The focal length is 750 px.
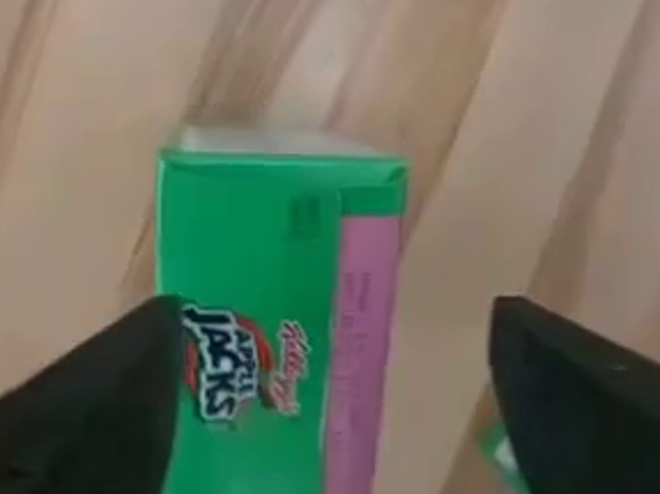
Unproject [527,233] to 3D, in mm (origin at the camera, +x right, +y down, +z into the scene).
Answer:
(67, -5, 261)

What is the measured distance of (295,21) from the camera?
23.2 cm

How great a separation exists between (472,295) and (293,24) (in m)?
0.11

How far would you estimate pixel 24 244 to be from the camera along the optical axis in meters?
0.23

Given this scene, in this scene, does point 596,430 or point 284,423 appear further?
point 284,423

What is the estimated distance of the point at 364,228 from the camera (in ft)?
0.43

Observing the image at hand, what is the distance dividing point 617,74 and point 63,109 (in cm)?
18.3

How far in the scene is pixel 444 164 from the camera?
0.25m

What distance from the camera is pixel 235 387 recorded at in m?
0.13

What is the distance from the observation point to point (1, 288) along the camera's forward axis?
23.4 cm

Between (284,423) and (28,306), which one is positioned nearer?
(284,423)

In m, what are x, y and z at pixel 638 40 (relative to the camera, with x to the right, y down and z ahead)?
(0.103, -0.069, 0.253)

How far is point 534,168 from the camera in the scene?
0.841 ft

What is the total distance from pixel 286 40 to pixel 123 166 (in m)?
0.07

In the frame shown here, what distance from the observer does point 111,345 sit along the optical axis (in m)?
0.09

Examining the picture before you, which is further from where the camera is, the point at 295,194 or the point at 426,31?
the point at 426,31

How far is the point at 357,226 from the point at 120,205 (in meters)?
0.13

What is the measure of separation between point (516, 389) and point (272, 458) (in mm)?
53

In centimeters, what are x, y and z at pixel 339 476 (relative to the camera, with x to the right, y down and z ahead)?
(0.1, 4.2, 13.9)

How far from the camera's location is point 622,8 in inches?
9.82

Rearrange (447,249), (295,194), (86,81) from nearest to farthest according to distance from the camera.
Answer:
(295,194)
(86,81)
(447,249)

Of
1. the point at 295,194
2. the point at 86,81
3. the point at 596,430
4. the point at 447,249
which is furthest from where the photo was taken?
the point at 447,249

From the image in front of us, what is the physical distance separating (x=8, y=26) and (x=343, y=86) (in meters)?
0.11
